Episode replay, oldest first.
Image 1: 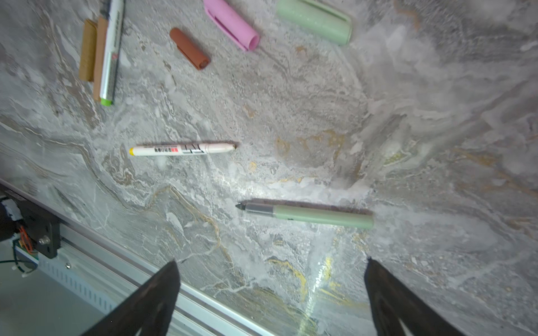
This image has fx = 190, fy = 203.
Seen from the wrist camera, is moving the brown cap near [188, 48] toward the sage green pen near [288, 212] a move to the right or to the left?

right

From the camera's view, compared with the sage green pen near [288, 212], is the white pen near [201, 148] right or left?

left

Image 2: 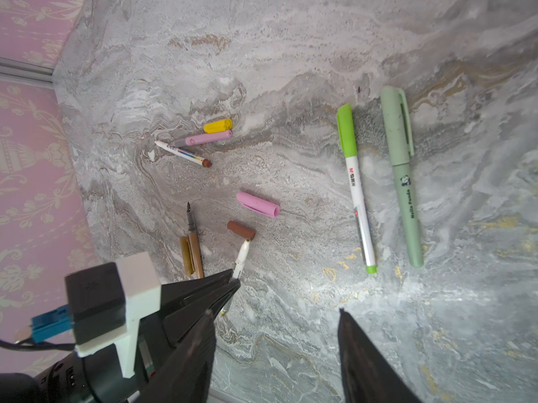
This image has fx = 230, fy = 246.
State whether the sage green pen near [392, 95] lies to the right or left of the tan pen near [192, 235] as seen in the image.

right

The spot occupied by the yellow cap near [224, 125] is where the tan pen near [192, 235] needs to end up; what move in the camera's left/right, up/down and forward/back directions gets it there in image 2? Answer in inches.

2.5 inches to the right; 5.4 inches up; 2.8 inches back

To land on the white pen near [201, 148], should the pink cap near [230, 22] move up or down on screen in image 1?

down

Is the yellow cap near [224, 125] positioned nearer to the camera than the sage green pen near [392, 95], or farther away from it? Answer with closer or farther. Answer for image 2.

farther

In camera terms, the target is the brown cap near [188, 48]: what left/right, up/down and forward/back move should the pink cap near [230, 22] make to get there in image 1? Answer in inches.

1.6 inches to the left; 0.4 inches down; 0.6 inches forward

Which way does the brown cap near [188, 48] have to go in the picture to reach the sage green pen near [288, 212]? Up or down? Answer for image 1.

down

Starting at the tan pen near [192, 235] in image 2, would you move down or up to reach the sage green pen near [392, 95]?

up

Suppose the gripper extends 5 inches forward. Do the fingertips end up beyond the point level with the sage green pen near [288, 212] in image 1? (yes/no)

yes

